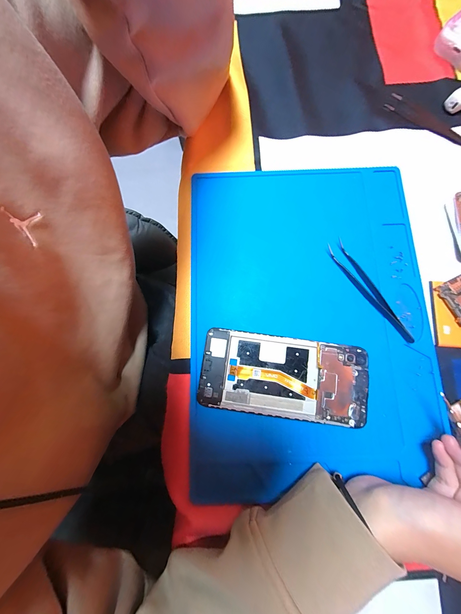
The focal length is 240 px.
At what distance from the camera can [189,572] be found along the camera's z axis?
0.19 meters

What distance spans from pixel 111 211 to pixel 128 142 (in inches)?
3.28

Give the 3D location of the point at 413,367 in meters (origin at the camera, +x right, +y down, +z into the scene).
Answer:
(0.171, 0.056, 0.228)

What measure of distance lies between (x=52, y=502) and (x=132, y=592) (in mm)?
105

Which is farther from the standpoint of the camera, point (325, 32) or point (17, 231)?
point (325, 32)

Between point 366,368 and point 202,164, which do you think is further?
point 202,164

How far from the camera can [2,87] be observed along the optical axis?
0.545 ft

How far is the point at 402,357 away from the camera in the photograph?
230 mm

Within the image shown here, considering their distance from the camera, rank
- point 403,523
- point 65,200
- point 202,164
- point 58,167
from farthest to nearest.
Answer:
point 202,164
point 65,200
point 58,167
point 403,523

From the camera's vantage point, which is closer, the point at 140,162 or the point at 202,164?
the point at 202,164

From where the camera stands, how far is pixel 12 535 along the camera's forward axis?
17.1cm

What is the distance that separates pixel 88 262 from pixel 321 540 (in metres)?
0.33

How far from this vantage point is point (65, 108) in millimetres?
191

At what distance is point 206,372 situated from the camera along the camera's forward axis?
0.732ft

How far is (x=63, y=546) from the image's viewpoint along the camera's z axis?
0.24 m

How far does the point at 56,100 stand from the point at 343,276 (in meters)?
0.28

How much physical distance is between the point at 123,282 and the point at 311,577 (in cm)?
32.7

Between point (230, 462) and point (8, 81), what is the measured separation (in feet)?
1.08

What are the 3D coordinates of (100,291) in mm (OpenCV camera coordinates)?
(-165, -20, 310)

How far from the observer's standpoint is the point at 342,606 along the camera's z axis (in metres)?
0.15

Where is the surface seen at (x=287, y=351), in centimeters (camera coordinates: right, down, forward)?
(5.4, 4.2, 22.9)

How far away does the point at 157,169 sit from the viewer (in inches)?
46.03

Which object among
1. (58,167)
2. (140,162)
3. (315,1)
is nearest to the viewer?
(58,167)
